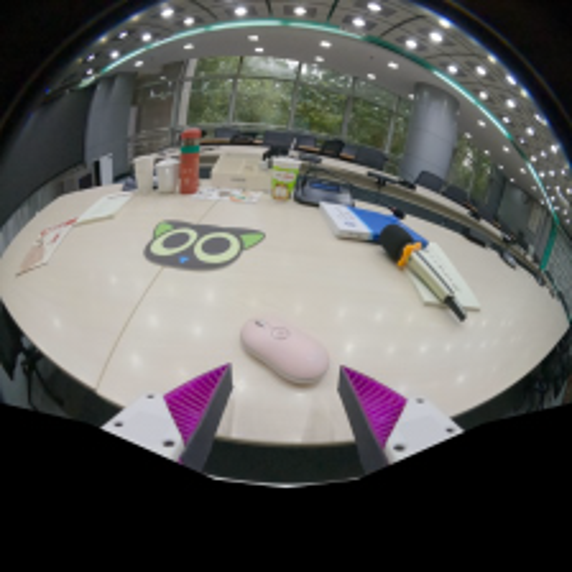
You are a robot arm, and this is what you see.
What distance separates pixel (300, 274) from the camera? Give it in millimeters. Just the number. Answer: 376
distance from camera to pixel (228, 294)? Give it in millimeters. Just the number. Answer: 311
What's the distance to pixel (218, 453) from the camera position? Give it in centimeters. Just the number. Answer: 66.0
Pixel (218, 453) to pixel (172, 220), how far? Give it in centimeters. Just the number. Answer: 84.0
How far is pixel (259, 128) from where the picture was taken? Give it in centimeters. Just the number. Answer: 409.7
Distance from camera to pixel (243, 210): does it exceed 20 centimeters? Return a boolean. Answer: True
